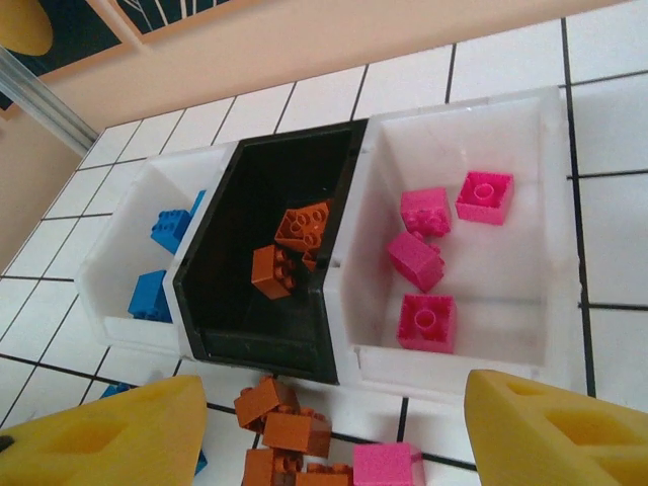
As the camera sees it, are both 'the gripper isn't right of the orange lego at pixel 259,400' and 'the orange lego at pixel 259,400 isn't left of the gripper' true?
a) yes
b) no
b
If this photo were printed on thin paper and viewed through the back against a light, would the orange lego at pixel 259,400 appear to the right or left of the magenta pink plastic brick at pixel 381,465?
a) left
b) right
b
